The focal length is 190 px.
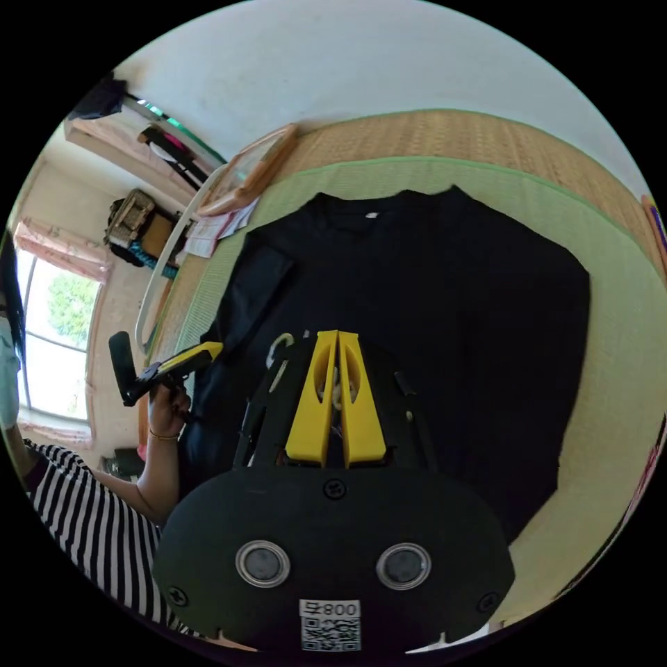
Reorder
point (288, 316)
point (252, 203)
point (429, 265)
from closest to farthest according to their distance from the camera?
point (429, 265) < point (288, 316) < point (252, 203)

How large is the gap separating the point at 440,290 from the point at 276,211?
500mm

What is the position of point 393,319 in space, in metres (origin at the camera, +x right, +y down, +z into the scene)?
(0.086, -0.033, 0.286)

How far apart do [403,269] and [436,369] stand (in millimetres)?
163

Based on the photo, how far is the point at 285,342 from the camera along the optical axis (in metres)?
0.358

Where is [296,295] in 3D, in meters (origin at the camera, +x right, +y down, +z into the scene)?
(-0.081, -0.091, 0.380)

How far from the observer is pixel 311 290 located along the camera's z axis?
0.365 metres

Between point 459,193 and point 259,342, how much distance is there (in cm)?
49.9

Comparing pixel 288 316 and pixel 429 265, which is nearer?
pixel 429 265

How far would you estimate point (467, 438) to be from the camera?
0.208m

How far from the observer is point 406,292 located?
0.283 metres

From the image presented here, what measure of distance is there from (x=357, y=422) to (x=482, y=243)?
328 mm

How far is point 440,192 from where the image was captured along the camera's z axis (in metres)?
0.277

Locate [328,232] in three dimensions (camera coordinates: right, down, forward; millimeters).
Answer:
(-18, -228, 376)

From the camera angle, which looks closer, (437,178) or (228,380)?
(437,178)

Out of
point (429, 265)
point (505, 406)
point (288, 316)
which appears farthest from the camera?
point (288, 316)

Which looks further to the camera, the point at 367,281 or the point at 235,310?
the point at 235,310

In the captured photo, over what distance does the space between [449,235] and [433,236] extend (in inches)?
1.05

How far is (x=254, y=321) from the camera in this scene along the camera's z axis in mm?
417

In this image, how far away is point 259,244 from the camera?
0.472 meters

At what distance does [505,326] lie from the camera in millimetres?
206

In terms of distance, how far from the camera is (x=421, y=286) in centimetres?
27.3

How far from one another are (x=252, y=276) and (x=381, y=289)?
1.085 ft
